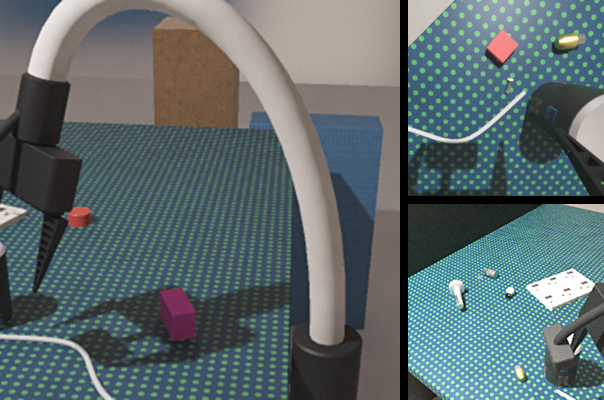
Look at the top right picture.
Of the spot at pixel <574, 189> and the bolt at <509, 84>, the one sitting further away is the spot at pixel <574, 189>.
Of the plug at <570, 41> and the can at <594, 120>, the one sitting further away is the plug.
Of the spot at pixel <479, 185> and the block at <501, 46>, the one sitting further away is the spot at pixel <479, 185>.
